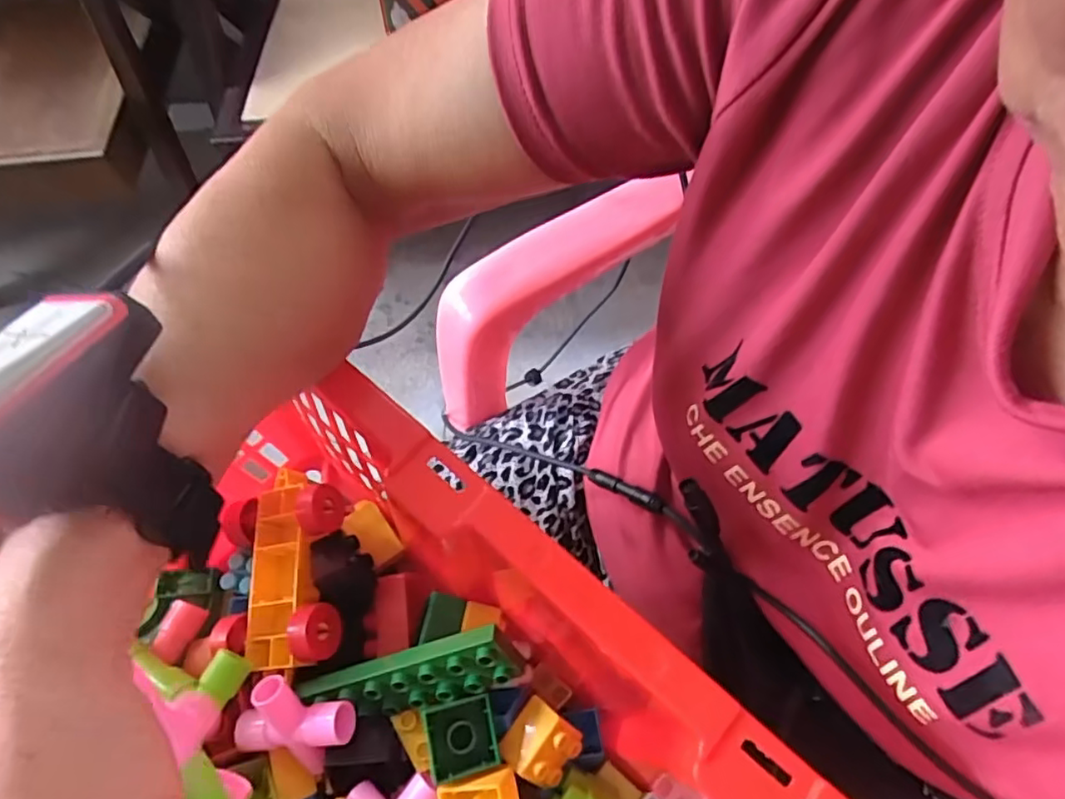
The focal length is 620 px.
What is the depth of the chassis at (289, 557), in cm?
33.7
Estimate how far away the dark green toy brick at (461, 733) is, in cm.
29.4
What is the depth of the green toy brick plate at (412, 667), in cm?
30.5
